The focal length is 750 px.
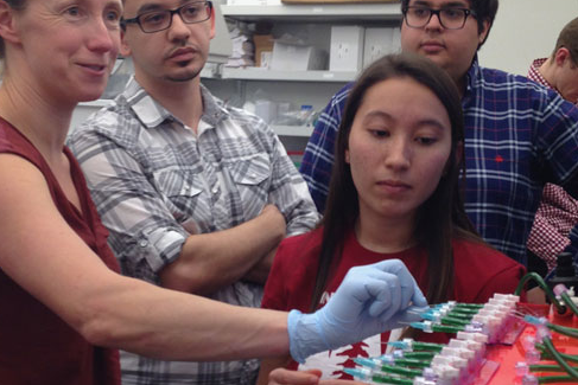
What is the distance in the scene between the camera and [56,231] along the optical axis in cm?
90

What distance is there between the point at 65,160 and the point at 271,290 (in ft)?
1.33

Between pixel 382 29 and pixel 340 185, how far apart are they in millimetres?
3122

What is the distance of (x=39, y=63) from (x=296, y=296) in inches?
21.5

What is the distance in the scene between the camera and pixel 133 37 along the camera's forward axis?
4.82ft

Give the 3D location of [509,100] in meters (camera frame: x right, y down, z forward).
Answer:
(0.49, -0.21, 1.67)

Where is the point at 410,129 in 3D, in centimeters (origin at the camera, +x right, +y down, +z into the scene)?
(20, -10, 121)

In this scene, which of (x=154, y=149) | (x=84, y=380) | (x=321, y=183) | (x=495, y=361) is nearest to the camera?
(x=495, y=361)

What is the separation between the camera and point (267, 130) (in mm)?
1660

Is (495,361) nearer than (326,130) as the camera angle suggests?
Yes

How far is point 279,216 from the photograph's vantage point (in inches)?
58.6

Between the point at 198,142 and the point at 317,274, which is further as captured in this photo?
the point at 198,142

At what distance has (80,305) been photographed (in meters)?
0.88

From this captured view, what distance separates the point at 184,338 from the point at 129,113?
2.30ft

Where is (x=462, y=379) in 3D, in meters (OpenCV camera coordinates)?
(0.14, 0.16, 0.63)

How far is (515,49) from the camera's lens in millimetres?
4403

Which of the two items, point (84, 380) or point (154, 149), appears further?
point (154, 149)

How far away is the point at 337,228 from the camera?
51.5 inches

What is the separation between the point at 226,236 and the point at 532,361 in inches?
30.2

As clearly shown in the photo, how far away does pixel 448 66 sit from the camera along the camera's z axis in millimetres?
1662

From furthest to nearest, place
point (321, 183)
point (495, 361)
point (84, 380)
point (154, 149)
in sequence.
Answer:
point (321, 183)
point (154, 149)
point (84, 380)
point (495, 361)

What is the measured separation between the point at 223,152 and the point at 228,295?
296 millimetres

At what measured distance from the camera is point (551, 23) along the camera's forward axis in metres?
4.34
